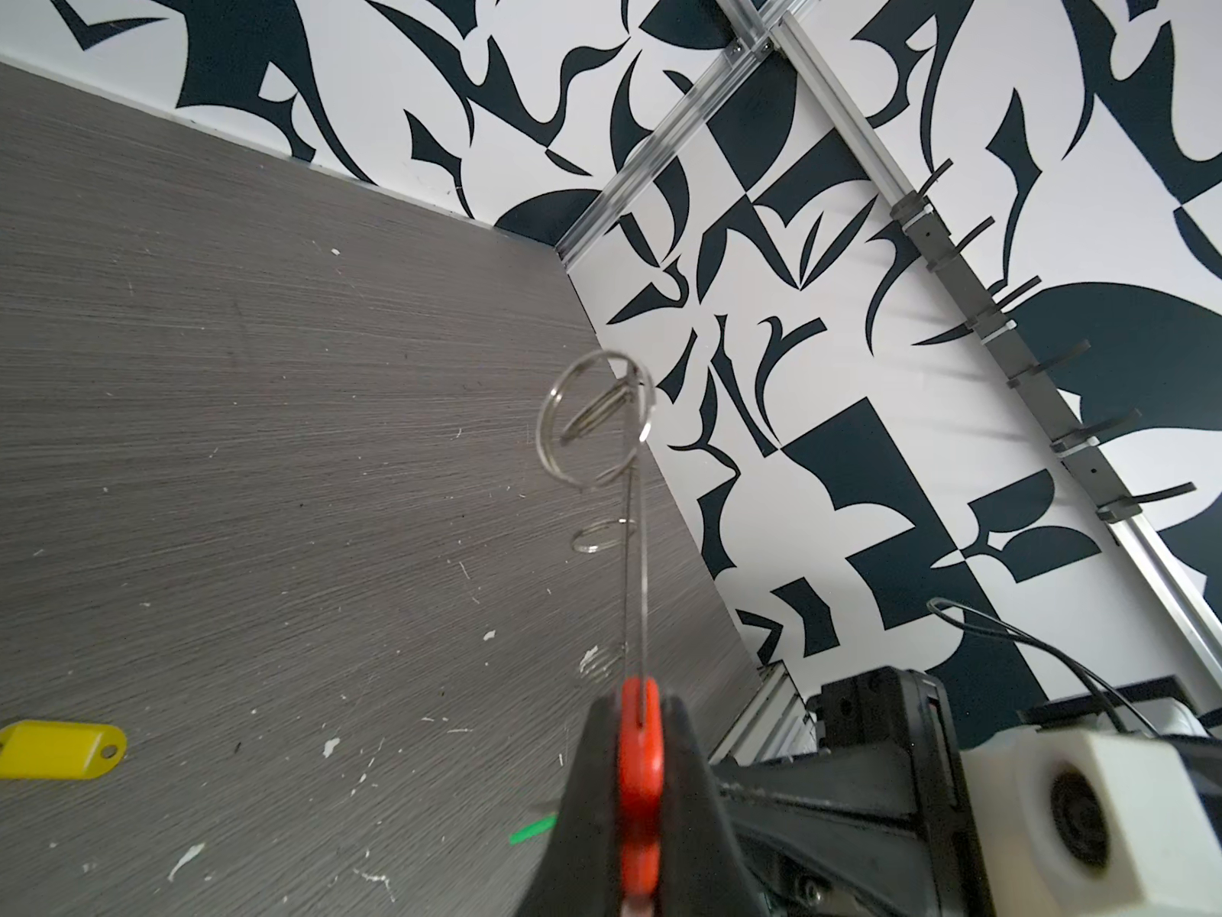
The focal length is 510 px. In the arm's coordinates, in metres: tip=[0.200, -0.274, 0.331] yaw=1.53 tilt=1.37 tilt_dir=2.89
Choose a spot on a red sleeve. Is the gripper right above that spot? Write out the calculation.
Red sleeve: pixel (640, 761)
Spot straight below the gripper: (630, 734)
Gap right in the picture ≈ -0.010 m
Gap up in the picture ≈ -0.009 m
Picture right, in the arm's axes = (cos(yaw), sin(yaw)) = (cos(1.53), sin(1.53)) = (0.041, 0.999)
Picture up, in the arm's axes = (-sin(yaw), cos(yaw)) = (-0.999, 0.041)
Move = gap right × picture right + gap up × picture up = -0.010 × (0.041, 0.999) + (-0.009) × (-0.999, 0.041) = (0.009, -0.010) m
Goal = tip + move = (0.200, -0.274) + (0.009, -0.010) = (0.209, -0.284) m
Length of the move = √(0.009² + (-0.010)²) = 0.013 m
Lined up (within 0.02 m)? 0.013 < 0.02, so yes
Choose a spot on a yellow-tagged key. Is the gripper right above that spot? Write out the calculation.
Yellow-tagged key: pixel (53, 750)
Spot straight below the gripper: (630, 734)
Gap right in the picture ≈ -0.076 m
Gap up in the picture ≈ 0.051 m (measured parallel to the ground, though from here the point appears below the landing spot)
Picture right, in the arm's axes = (cos(yaw), sin(yaw)) = (cos(1.53), sin(1.53)) = (0.041, 0.999)
Picture up, in the arm's axes = (-sin(yaw), cos(yaw)) = (-0.999, 0.041)
Move = gap right × picture right + gap up × picture up = -0.076 × (0.041, 0.999) + 0.051 × (-0.999, 0.041) = (-0.054, -0.074) m
Goal = tip + move = (0.200, -0.274) + (-0.054, -0.074) = (0.146, -0.348) m
Length of the move = √((-0.054)² + (-0.074)²) = 0.092 m
Lined up (within 0.02 m)? 0.092 ≥ 0.02, so no
